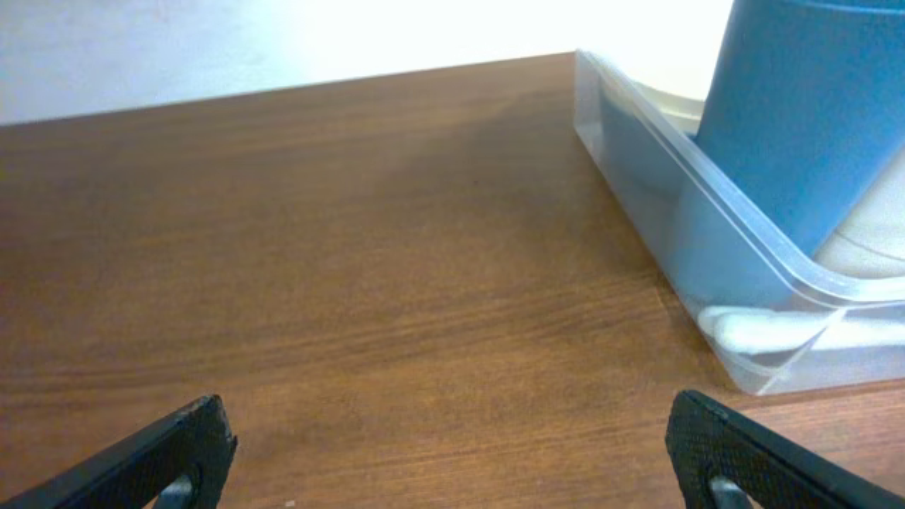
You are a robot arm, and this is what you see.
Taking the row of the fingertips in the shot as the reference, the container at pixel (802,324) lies above it.
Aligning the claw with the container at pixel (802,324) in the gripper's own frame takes 14.5 centimetres right and 3.7 centimetres down.
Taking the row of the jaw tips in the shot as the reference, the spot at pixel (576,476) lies below it.
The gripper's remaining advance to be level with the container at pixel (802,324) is 8.6 centimetres.
